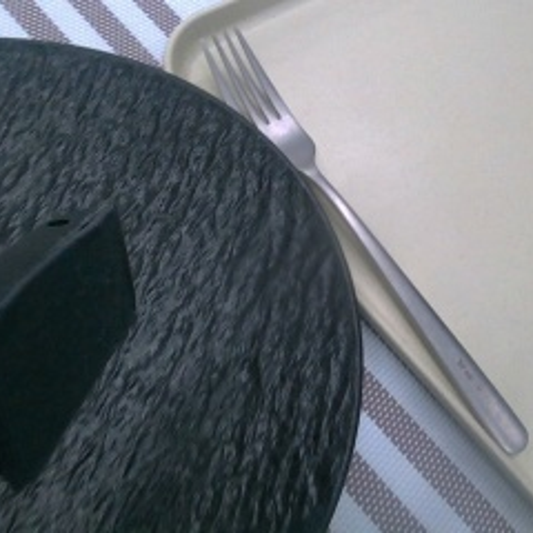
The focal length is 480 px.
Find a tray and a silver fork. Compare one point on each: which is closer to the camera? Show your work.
Tray: at (505, 116), depth ≈ 23.3 cm
Silver fork: at (247, 92), depth ≈ 20.2 cm
Depths: 20.2 < 23.3
Closer: silver fork
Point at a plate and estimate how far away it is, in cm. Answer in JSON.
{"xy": [25, 129], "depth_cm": 16.2}
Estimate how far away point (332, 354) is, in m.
0.152
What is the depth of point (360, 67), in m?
0.224
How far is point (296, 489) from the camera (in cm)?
13.5
